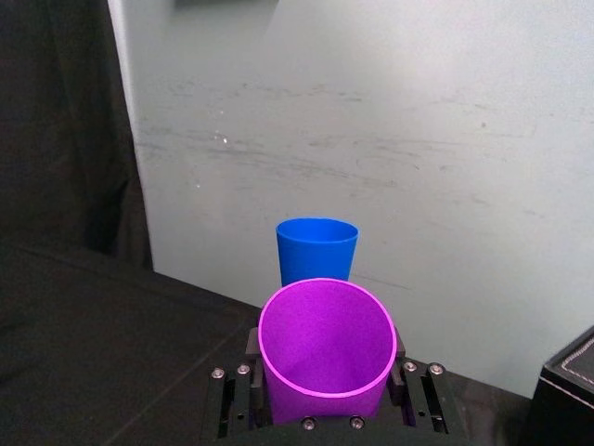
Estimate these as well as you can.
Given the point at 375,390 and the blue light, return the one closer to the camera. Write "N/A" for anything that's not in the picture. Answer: N/A
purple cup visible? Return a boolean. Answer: True
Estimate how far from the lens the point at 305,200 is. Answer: 74.5 cm.
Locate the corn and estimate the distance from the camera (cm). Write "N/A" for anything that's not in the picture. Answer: N/A
